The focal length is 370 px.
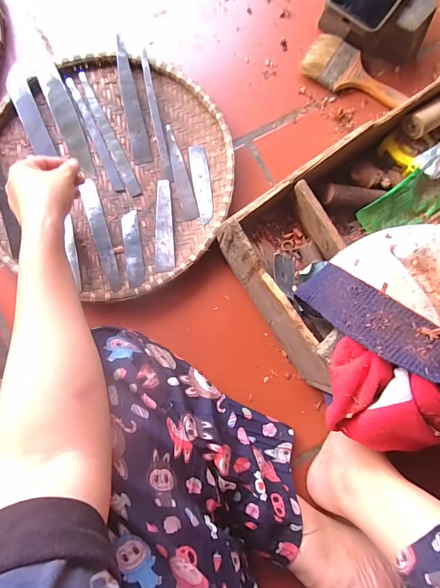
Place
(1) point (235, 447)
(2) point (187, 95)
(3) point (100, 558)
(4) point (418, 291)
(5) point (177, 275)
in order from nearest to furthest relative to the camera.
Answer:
(3) point (100, 558)
(4) point (418, 291)
(1) point (235, 447)
(5) point (177, 275)
(2) point (187, 95)

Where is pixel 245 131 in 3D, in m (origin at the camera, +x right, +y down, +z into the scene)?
(0.035, -0.228, 0.525)

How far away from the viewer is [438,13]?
21.92 inches

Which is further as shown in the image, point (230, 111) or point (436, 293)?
point (230, 111)

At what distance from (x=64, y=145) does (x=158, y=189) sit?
0.466 feet

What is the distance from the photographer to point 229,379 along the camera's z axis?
474 mm

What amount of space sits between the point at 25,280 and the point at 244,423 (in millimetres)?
293

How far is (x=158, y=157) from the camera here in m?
0.50

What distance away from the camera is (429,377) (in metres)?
0.29

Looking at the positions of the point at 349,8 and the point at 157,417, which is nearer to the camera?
the point at 157,417

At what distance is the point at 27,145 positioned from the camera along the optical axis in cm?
49.6

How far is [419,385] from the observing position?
0.30 m

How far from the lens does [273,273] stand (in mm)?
426

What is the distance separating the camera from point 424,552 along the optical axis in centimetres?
28.9

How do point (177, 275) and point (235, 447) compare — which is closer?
point (235, 447)

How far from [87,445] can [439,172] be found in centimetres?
47.1

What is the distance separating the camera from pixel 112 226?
1.597 feet

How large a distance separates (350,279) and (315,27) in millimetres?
412

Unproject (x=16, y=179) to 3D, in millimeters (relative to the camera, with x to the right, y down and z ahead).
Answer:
(-208, -116, 362)

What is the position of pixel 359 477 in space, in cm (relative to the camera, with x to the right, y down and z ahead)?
(13.9, 18.5, 37.5)

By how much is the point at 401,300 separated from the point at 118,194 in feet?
1.21

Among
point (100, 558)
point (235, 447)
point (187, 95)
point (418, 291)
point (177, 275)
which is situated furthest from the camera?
point (187, 95)

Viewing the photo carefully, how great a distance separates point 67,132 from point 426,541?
588 mm
